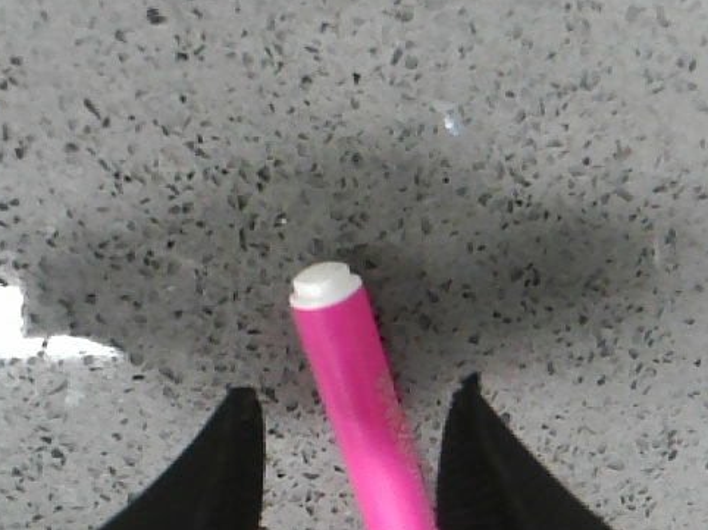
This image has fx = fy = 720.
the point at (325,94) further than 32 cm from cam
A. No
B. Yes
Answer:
A.
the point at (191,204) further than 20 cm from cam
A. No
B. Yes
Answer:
A.
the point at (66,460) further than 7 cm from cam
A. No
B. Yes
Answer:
B.
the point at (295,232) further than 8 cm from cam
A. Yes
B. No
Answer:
A.
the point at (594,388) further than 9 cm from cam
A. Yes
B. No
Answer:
A.
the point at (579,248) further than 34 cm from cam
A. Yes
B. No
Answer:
B.
